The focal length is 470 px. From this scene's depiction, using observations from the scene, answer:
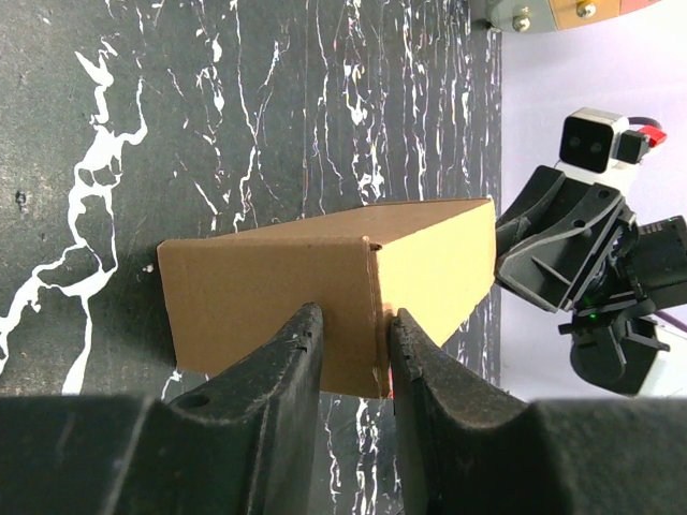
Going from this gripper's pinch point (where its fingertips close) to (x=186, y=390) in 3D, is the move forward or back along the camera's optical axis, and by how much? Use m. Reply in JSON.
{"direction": "forward", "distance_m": 0.043}

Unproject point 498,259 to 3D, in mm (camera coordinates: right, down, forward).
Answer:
(100, 1, 296)

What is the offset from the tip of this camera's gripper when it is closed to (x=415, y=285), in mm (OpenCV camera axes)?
(22, -9, 14)

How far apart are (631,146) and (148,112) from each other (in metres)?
0.34

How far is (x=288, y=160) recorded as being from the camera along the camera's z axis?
254 millimetres

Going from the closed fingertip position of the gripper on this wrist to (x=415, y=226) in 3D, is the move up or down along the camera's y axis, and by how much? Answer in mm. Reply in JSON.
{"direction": "up", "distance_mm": 31}

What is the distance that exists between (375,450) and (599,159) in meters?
0.28

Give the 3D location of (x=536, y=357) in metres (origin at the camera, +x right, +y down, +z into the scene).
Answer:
(0.334, 0.174, 0.788)

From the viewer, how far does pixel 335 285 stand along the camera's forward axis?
144mm

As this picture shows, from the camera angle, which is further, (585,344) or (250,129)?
(585,344)

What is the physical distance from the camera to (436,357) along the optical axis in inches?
3.86

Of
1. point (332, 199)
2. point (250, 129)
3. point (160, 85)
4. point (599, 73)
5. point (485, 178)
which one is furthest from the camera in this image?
point (599, 73)

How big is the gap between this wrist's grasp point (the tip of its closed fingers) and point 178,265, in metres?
0.07

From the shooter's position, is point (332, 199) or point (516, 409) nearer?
point (516, 409)

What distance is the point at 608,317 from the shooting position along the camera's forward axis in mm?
401

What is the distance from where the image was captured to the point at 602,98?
74.5 centimetres

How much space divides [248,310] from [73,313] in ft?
0.18

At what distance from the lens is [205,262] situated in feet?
0.55

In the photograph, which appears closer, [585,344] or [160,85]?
[160,85]

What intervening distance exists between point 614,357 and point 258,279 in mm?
366

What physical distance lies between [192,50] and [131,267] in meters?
0.09

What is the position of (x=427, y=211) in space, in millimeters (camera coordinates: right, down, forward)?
(44, -24, 239)

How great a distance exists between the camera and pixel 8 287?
0.445 feet

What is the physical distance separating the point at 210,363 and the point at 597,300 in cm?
36.5

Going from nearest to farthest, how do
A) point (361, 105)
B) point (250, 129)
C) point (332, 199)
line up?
point (250, 129) → point (332, 199) → point (361, 105)

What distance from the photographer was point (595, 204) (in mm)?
331

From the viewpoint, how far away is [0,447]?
0.105 feet
